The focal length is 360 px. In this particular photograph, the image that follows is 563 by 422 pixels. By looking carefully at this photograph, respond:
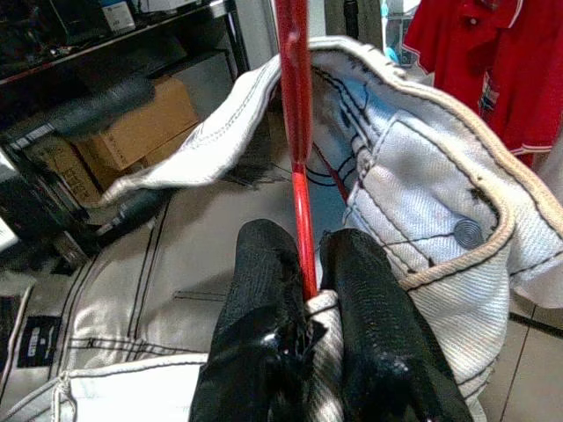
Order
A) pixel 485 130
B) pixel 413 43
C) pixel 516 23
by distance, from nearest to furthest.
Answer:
pixel 485 130 < pixel 516 23 < pixel 413 43

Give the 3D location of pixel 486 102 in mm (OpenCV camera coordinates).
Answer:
(374, -190, 636)

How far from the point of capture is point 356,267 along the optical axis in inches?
2.79

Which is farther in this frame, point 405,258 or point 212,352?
point 405,258

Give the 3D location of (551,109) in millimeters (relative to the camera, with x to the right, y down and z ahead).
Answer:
(405, -147, 525)

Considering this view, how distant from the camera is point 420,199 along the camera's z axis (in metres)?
0.097

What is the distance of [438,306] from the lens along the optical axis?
0.266 feet

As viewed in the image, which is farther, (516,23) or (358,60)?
(516,23)

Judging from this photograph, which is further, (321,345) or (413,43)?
(413,43)

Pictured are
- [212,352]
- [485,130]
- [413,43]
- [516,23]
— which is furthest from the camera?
[413,43]

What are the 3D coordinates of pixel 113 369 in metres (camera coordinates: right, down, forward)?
(-0.056, 0.054, 0.118)

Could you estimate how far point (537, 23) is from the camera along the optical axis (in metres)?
0.492

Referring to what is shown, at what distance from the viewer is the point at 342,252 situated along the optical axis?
7.6cm

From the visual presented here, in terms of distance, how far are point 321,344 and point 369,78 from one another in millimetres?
73

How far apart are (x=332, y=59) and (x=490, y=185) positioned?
2.26 inches

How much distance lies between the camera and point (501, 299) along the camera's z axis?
0.080 metres

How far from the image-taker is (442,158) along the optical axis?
0.090 m

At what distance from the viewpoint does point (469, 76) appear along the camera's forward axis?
0.668m

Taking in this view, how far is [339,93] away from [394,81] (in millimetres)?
21

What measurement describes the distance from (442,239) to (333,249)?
0.033 meters

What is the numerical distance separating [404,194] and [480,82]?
0.689 m

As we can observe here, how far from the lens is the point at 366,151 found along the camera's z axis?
0.363 feet

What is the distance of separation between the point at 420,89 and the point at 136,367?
11.9 centimetres
